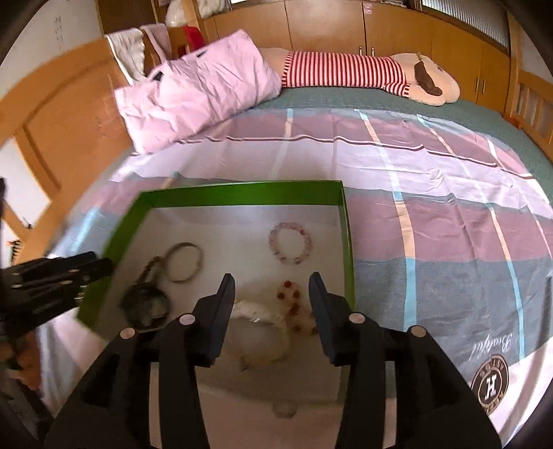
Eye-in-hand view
distance from the point at (124, 165) to the shallow green box at (241, 193)?
Roughly 21 inches in a straight line.
Please estimate how far the point at (193, 298) lies from the point at (451, 178).
Around 18 inches, point to point.
how far is the point at (263, 295) from the point at (412, 232) in real life
Estimated: 8 inches.
Which sits closer to the camera, the point at (412, 232) or the point at (124, 165), in this frame?
The closer one is the point at (412, 232).
I want to know how far the shallow green box at (241, 193) is from the camera.
Estimated at 10 inches.
Does the point at (405, 143) sit beyond the 11 inches mark from the camera? True or false?
true
